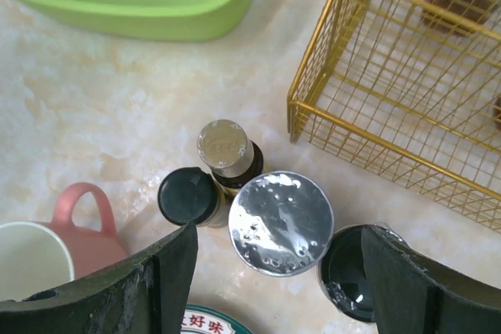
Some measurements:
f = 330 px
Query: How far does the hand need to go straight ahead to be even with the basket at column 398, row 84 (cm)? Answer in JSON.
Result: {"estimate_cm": 22.0}
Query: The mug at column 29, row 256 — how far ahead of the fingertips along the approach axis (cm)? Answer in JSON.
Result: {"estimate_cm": 4.6}
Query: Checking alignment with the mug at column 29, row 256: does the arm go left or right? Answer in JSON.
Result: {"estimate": "left"}
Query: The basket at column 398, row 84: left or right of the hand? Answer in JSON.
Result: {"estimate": "right"}
